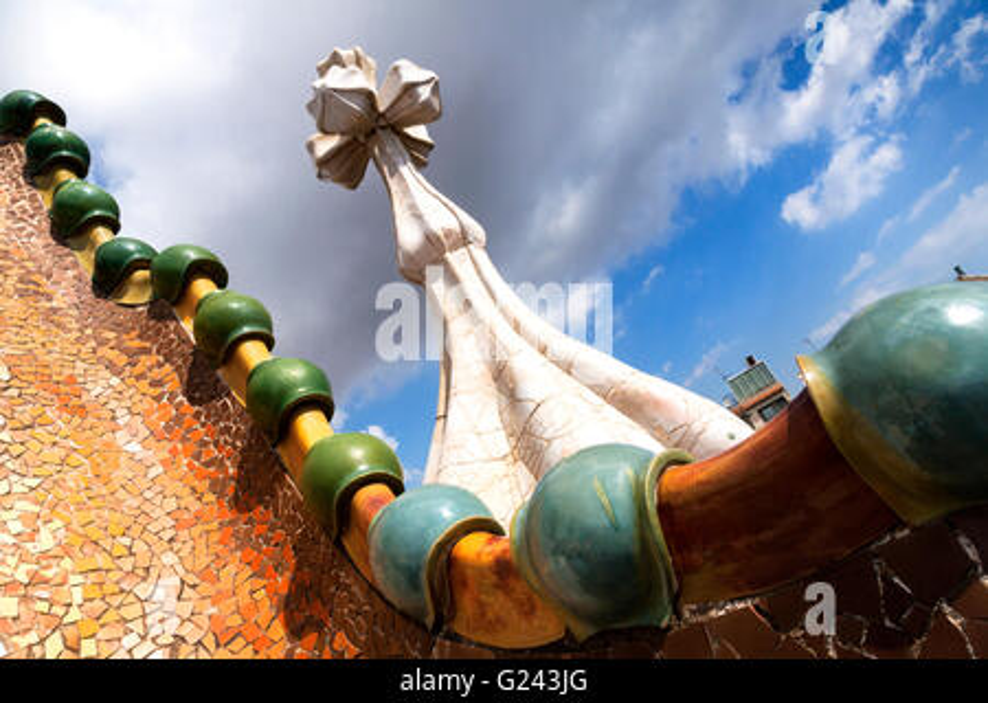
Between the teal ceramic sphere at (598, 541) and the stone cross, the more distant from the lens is the stone cross.
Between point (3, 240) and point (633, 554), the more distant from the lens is point (3, 240).
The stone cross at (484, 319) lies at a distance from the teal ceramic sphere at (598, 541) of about 11 feet.
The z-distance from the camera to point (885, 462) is 5 feet.
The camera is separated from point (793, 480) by 5 feet.
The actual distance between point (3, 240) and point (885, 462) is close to 15 feet.
